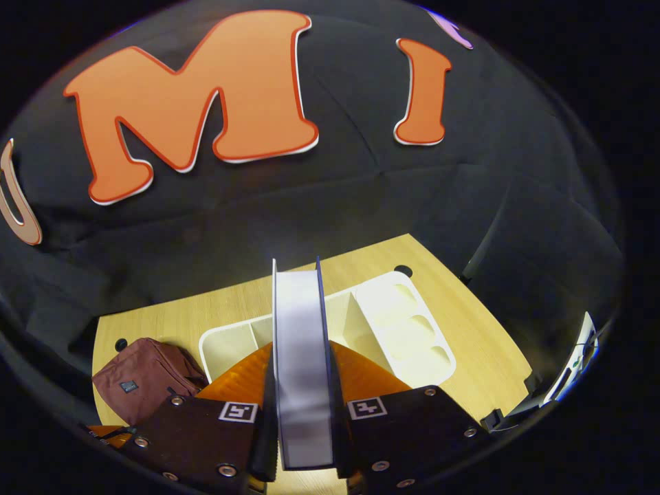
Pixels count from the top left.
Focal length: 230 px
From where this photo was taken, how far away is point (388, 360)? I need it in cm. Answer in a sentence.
Looking through the camera, point (388, 360) is about 25.7 cm away.

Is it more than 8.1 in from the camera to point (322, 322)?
Nope

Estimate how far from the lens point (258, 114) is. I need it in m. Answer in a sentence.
Point (258, 114) sits 0.240 m from the camera.

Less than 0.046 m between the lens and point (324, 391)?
Nope

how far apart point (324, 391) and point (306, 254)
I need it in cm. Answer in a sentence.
The actual distance between point (324, 391) and point (306, 254) is close to 46.9 cm.

